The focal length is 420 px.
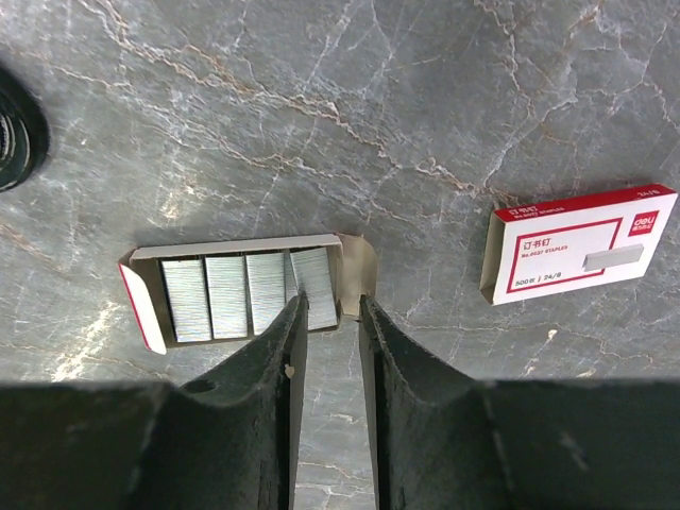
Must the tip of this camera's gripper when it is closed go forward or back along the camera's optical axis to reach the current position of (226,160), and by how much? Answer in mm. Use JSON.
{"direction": "back", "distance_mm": 23}

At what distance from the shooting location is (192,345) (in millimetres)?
156

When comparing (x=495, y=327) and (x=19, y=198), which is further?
(x=495, y=327)

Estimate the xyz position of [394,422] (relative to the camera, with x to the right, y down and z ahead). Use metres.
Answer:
(0.010, 0.029, 0.072)

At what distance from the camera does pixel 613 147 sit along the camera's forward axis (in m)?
0.148

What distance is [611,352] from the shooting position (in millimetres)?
217

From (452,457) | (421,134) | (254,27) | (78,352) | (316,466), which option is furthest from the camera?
(316,466)

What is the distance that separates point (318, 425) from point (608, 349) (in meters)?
0.155

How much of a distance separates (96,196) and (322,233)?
0.072 metres

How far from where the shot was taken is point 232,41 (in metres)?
0.109

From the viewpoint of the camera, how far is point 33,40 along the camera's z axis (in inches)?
4.00

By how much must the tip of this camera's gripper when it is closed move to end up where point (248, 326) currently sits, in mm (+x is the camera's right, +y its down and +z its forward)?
(-31, 8, 5)

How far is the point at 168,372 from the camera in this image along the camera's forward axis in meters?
0.170

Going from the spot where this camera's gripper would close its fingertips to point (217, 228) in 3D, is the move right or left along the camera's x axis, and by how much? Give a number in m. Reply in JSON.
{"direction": "left", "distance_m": 0.038}

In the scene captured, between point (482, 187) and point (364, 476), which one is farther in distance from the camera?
point (364, 476)

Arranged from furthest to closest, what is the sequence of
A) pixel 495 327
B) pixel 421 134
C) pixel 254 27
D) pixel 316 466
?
pixel 316 466
pixel 495 327
pixel 421 134
pixel 254 27

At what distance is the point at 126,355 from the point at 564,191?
17.9 centimetres

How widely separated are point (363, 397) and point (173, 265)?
0.113 m

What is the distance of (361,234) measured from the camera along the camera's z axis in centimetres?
14.9

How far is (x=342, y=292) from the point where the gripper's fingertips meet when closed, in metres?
0.009

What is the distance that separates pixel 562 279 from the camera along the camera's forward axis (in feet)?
0.538

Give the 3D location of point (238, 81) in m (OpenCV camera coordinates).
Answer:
(-0.028, -0.048, 0.115)

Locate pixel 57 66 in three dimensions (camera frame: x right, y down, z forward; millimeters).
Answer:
(-72, -49, 105)

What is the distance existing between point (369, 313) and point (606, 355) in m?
0.165

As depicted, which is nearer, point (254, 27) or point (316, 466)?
point (254, 27)

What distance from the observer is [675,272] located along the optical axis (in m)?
0.191
